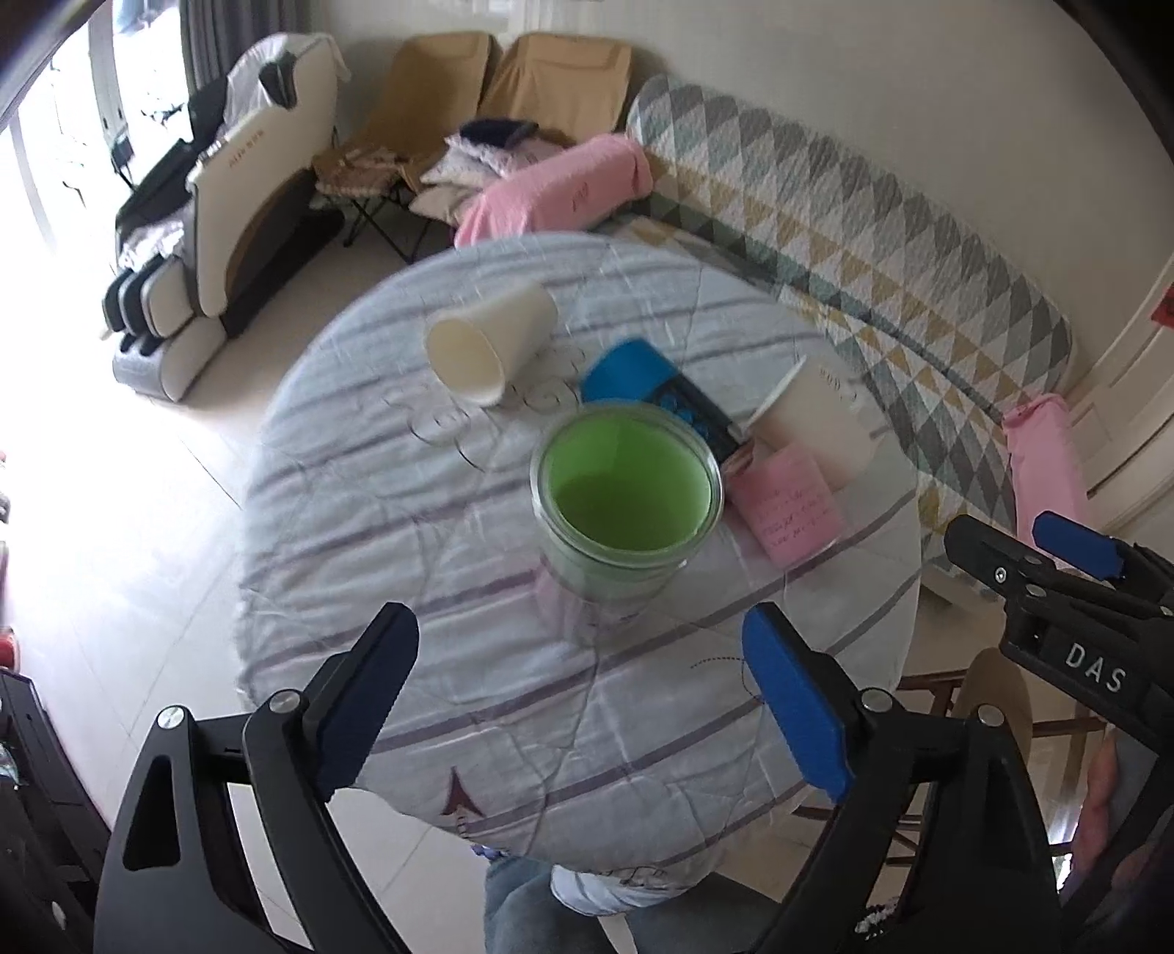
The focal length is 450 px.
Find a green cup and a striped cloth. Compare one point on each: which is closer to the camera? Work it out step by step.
Green cup: at (625, 485), depth ≈ 18.9 cm
Striped cloth: at (629, 756), depth ≈ 21.6 cm
Compare the depths: 18.9 < 21.6
Answer: green cup
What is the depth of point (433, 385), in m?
0.33
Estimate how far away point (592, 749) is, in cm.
21.7
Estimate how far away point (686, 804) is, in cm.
20.2
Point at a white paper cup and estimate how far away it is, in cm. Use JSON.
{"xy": [478, 346], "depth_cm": 28.1}
